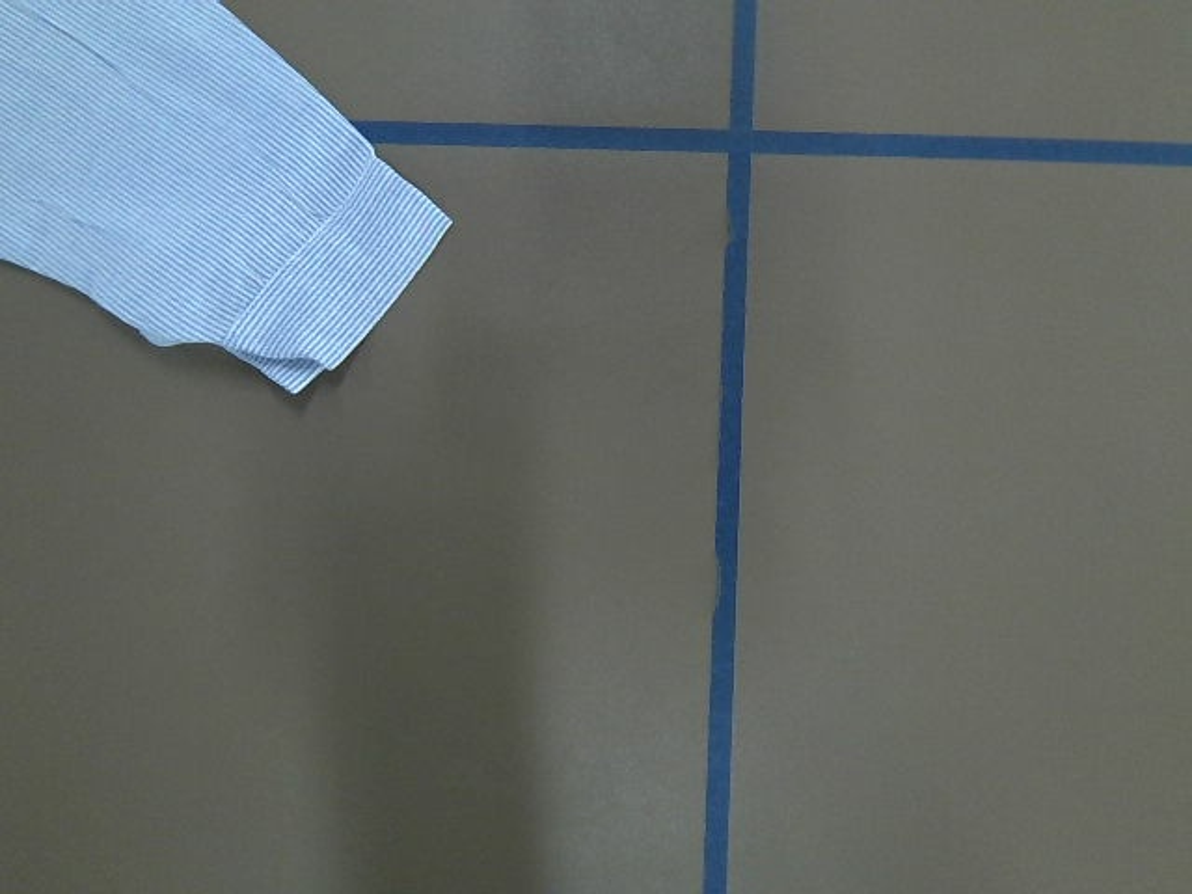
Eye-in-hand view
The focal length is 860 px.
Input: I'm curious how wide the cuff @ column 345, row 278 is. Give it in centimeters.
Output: 4.5 cm.
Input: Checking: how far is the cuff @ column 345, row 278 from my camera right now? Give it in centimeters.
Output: 37.4 cm.
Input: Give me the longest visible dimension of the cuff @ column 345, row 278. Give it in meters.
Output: 0.103 m.
